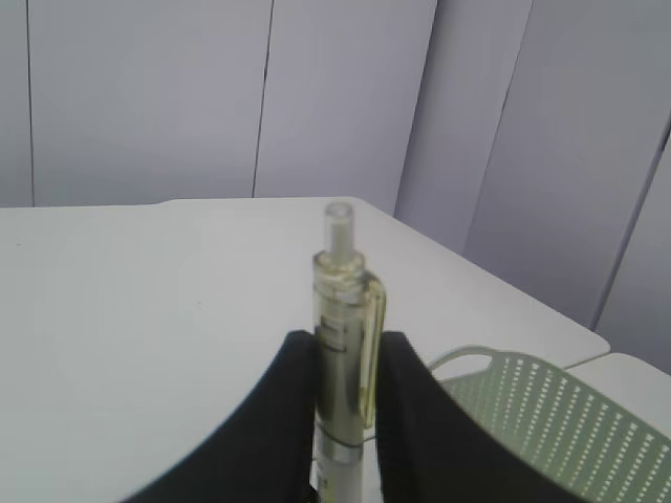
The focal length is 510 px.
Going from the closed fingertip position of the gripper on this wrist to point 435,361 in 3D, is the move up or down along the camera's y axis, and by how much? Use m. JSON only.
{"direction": "down", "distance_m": 0.063}

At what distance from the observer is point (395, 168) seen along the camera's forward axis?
123.9 centimetres

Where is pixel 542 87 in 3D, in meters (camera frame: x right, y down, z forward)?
(0.382, -0.272, 0.960)

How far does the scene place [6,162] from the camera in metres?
0.826

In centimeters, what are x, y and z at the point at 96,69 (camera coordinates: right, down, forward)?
(-38.5, -26.6, 83.9)

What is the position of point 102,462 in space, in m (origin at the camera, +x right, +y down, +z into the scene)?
(-0.165, 0.161, 0.367)

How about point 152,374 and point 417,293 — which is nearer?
point 152,374

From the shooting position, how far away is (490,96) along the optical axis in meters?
1.067

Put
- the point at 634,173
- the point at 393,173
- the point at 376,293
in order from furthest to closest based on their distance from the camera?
the point at 393,173 → the point at 634,173 → the point at 376,293

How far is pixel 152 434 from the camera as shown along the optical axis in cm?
39.9

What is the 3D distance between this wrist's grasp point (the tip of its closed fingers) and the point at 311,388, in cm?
2.0

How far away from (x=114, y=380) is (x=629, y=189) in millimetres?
780

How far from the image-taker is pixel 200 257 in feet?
2.318

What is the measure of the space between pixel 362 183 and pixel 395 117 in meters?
0.168

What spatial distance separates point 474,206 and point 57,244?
807mm

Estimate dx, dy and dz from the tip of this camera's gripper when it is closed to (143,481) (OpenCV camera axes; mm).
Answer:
(-135, 138, 237)

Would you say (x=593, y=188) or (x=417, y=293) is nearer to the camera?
(x=417, y=293)

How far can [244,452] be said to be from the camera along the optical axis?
73 millimetres

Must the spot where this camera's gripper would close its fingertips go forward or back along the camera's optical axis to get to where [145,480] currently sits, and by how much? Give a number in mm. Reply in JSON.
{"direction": "forward", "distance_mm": 239}

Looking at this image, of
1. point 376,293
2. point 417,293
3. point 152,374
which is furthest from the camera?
point 417,293

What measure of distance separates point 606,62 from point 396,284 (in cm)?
51.5

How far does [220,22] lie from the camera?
907 mm

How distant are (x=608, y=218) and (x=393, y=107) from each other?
0.516 metres

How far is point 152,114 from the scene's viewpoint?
2.976ft

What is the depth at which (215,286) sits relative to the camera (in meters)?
0.638

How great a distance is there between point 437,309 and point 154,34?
2.097ft

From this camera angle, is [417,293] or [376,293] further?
[417,293]
